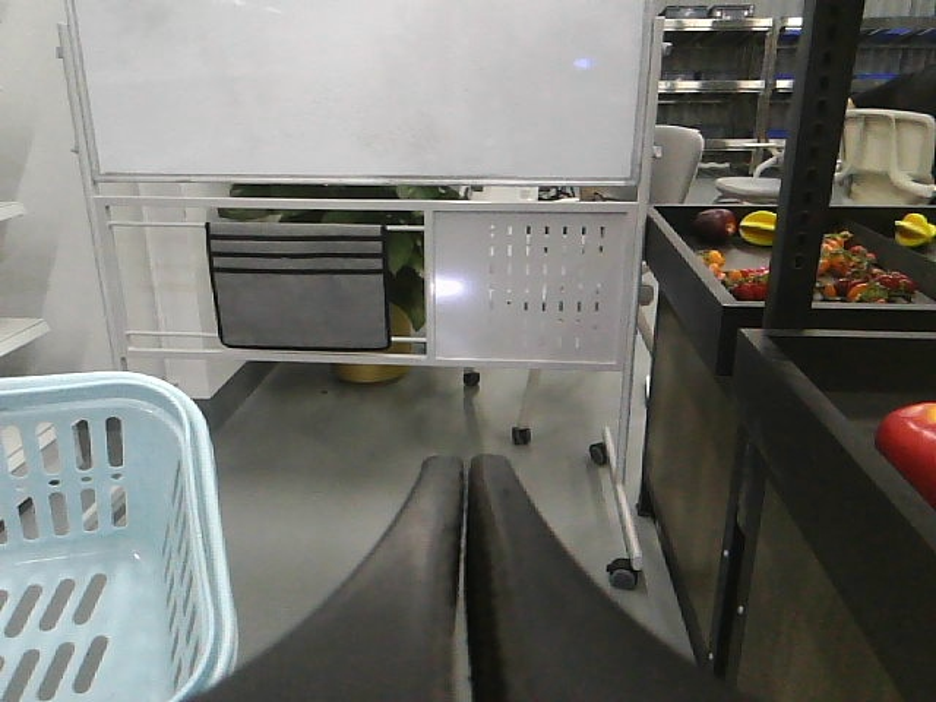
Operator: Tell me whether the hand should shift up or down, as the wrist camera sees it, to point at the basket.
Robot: down
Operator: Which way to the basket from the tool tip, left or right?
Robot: left
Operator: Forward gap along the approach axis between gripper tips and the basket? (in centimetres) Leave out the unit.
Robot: 23.1
